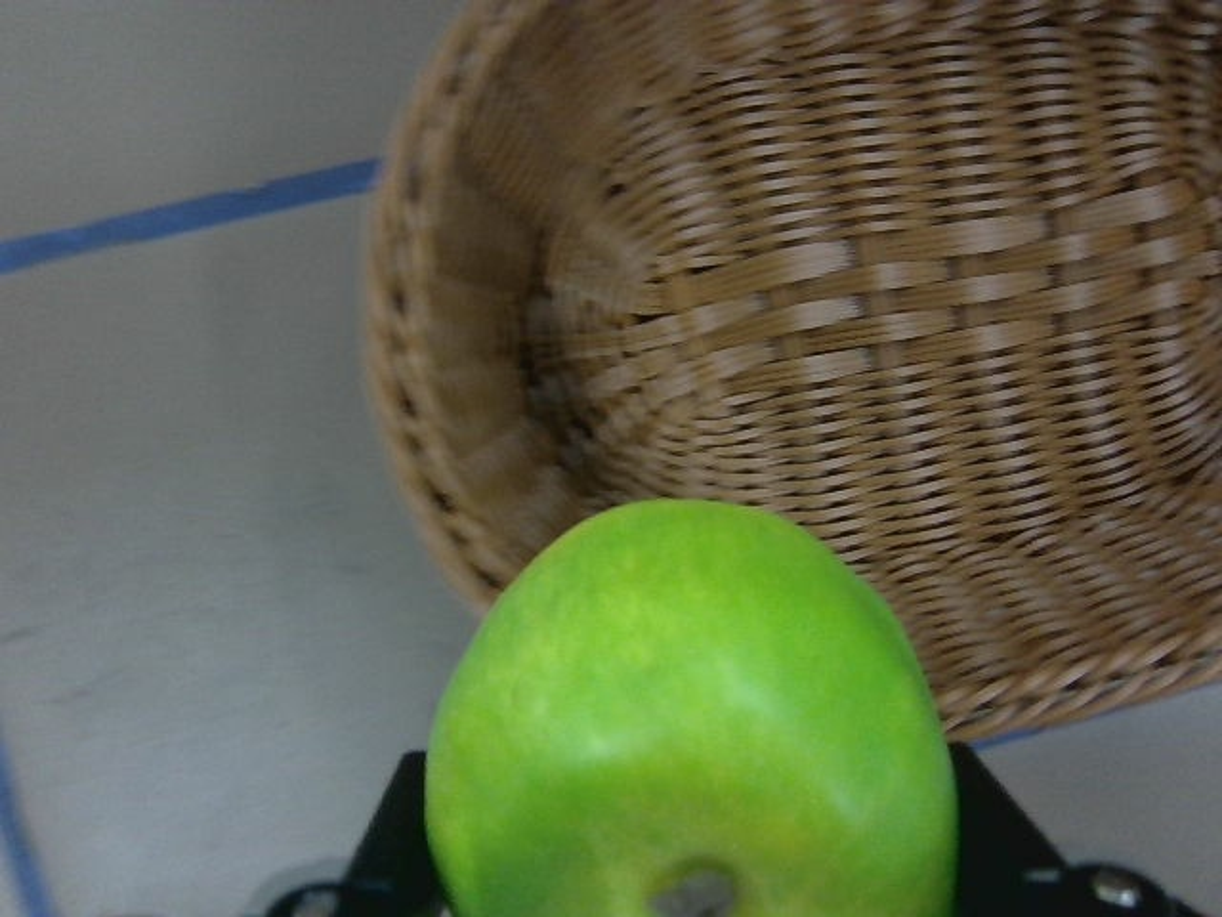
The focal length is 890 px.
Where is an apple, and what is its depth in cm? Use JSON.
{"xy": [690, 725], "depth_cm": 10.6}
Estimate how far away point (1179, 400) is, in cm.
30.5
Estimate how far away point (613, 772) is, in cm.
10.6
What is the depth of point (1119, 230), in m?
0.30
